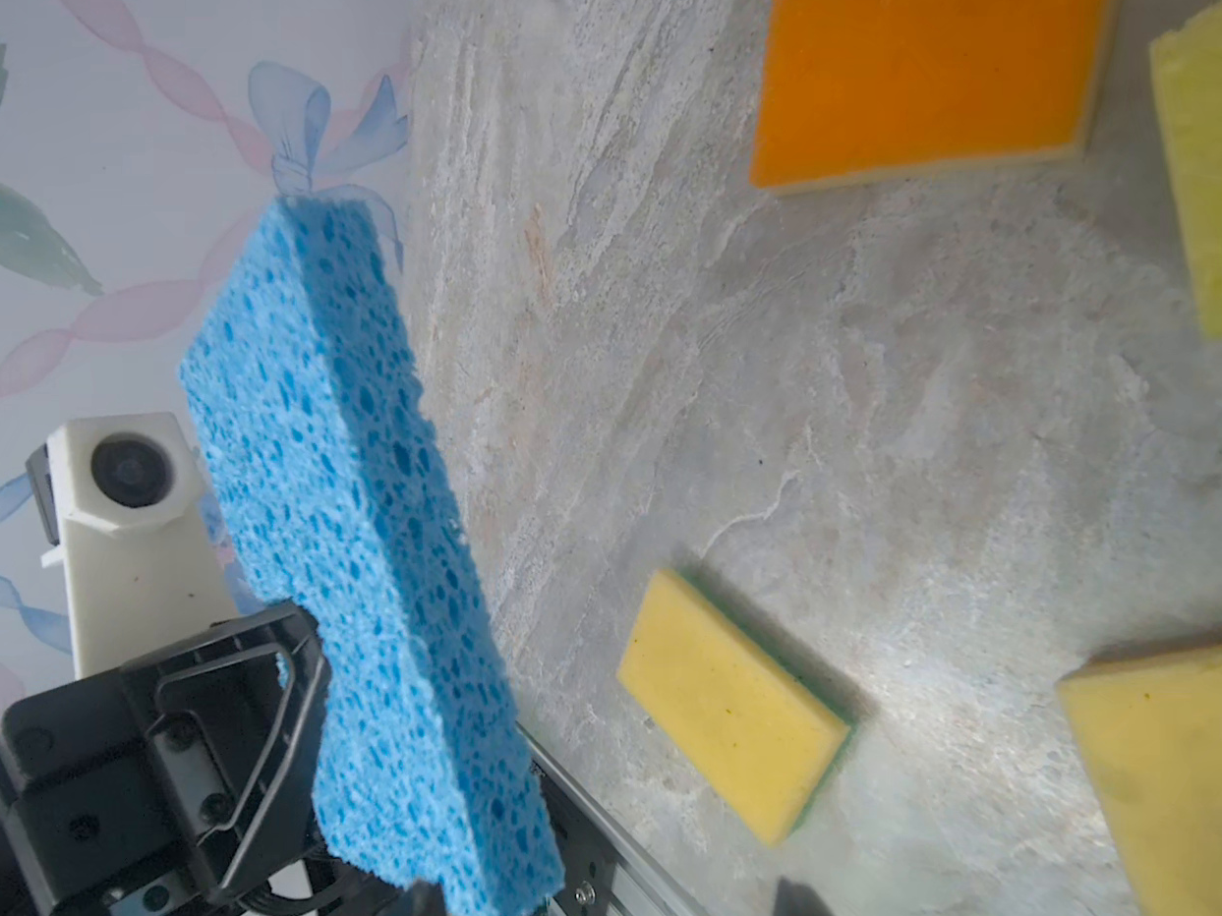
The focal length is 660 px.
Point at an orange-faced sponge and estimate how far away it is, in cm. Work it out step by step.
Position in the image: (935, 58)
Endpoints: (764, 71), (1098, 71)
Size in pixels = 1098 − 764 = 334 px
True size ≈ 11.5 cm
Depth = focal length × true size ÷ size in pixels = 660 × 11.5 ÷ 334 = 22.7 cm
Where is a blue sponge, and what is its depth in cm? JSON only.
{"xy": [338, 504], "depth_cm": 11.7}
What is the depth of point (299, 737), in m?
0.155
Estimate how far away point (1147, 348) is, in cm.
19.6
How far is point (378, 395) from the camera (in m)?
0.112
